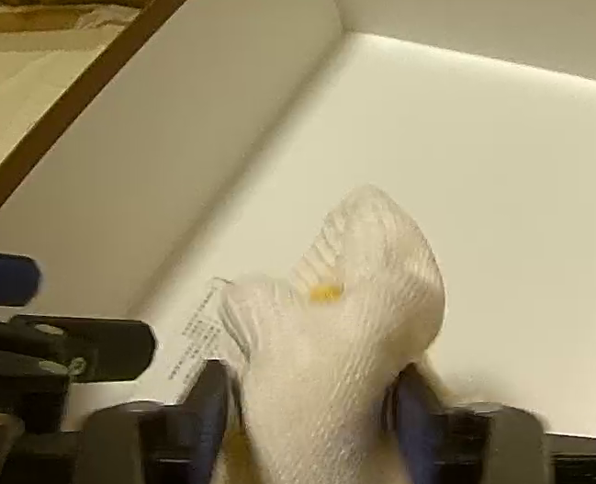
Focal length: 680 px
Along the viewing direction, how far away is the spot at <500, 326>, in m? The spot at <500, 326> sits about 0.278 m away.
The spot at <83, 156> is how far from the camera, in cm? It's about 27.8 cm away.
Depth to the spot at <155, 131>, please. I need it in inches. Around 12.2 in.
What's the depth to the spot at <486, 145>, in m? Maybe 0.336 m.
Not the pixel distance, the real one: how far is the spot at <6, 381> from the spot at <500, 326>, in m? 0.207 m or so.
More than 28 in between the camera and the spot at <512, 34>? No
